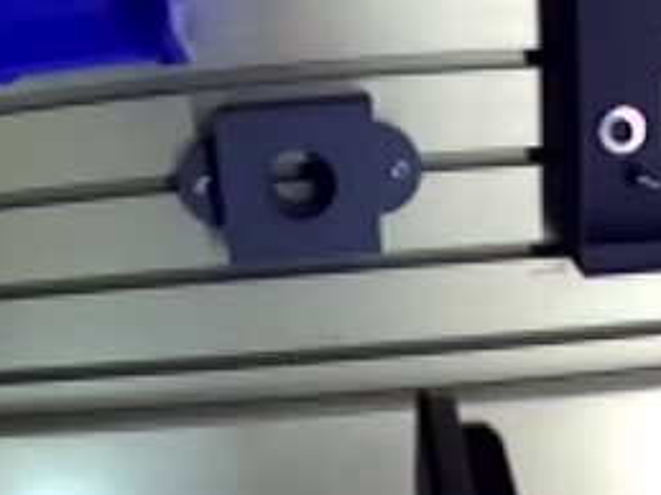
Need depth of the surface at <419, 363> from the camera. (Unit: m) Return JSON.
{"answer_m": 0.524}
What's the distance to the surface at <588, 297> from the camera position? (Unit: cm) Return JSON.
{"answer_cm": 50.9}
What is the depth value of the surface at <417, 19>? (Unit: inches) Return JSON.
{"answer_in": 18.3}
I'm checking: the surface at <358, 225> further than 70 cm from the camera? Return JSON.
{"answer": false}
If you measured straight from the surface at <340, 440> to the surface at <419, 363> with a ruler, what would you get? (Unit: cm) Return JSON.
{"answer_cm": 6.0}
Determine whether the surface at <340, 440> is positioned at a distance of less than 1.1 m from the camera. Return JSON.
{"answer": true}
